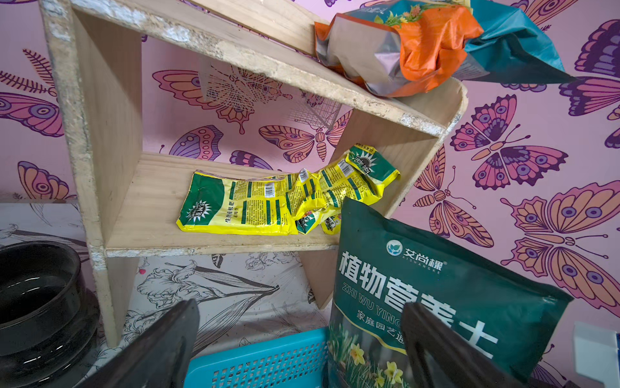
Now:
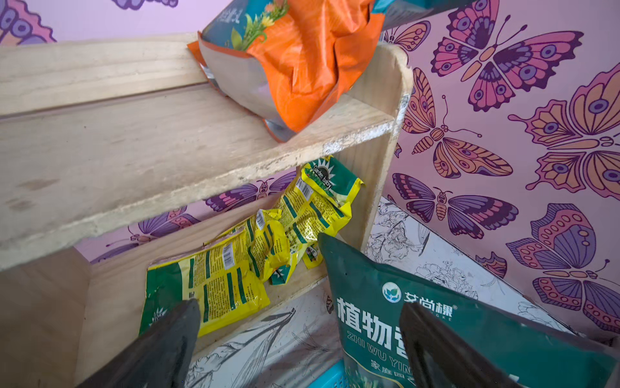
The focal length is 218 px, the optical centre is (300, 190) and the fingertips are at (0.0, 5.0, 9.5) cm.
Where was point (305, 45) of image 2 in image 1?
[423, 42]
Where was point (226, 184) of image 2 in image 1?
[345, 98]
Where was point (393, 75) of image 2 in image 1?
[455, 98]
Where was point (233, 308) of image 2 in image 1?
[269, 223]
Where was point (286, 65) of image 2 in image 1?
[407, 48]
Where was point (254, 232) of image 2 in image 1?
[294, 183]
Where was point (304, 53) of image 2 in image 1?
[420, 46]
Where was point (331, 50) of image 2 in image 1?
[438, 51]
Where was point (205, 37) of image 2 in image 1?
[348, 16]
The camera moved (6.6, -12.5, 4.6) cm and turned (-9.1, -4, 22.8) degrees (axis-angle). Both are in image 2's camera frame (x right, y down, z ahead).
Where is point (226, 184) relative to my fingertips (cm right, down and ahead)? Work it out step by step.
Match in image 1: (345, 98)
Lens distortion: small
Without the rotation = (345, 98) rotated by (9.1, 4, -22.8) degrees = (315, 38)
Shift in y = 38 - 184 = -146 px
Pixels from centre = 38 - 190 = -152 px
Depth = (focal length * move down - pixels from centre * move ahead) / shift = (218 * (-12.5) - (-152) * 4.6) / (-146) = (-2725 - (-699.2)) / (-146) = -2025.8 / (-146) = 13.9 cm
Right of the camera = (x - centre x) * depth / focal length = (226 - 300) * 13.9 / 218 = -4.7 cm
Down from the camera = (y - centre y) * depth / focal length = (184 - 190) * 13.9 / 218 = -0.4 cm
Offset = (right, down, depth) - fingertips = (-4.7, -0.4, 13.9) - (0.0, 5.0, 9.5) = (-4.7, -5.4, 4.4) cm
Between the fingers? no
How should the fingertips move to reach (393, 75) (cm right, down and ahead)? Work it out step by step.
Match in image 1: (455, 98)
Lens distortion: small
Without the rotation = (455, 98) rotated by (9.1, 4, -22.8) degrees = (434, -19)
Shift in y = -19 - 75 = -94 px
Pixels from centre = -19 - 190 = -209 px
Depth = (focal length * move down - pixels from centre * move ahead) / shift = (218 * (-12.5) - (-209) * 4.6) / (-94) = (-2725 - (-961.4)) / (-94) = -1763.6 / (-94) = 18.8 cm
Right of the camera: about 8.0 cm
Down from the camera: about -9.2 cm
Offset = (right, down, depth) - fingertips = (8.0, -9.2, 18.8) - (0.0, 5.0, 9.5) = (8.0, -14.2, 9.3) cm
Between the fingers? no
